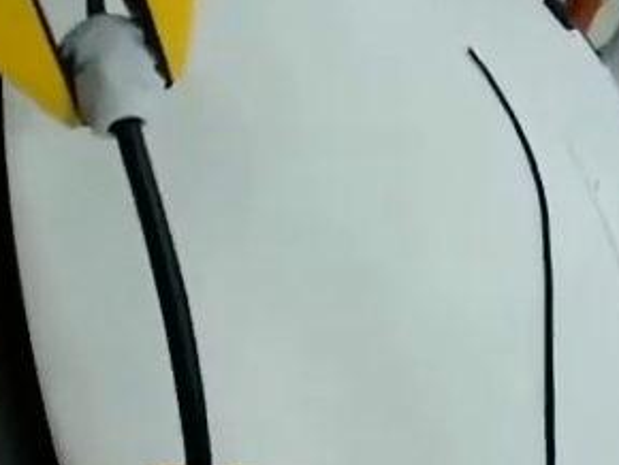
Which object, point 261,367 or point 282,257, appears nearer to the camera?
point 261,367

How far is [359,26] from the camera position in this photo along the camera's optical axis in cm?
36.8

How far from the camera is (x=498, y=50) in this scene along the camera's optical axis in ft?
1.659

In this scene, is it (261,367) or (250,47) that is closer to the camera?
(261,367)

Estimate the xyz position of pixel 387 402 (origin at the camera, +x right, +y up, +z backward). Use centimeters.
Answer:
(4.3, -8.6, -22.0)

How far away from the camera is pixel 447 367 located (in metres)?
0.248

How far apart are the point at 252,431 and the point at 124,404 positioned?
0.057 m

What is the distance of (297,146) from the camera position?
267 mm

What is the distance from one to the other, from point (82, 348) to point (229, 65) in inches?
7.76

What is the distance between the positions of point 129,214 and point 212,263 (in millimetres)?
46

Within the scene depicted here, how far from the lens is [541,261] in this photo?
34.3 cm

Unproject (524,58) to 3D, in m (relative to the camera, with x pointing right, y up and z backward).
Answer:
(0.307, 0.240, -0.544)

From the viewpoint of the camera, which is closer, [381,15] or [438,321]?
[438,321]

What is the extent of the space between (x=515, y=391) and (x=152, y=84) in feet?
0.929

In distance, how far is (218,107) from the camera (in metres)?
0.254

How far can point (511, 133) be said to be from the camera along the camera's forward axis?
410 mm

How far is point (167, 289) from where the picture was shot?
10.5 cm

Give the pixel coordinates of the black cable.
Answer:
[167, 271]
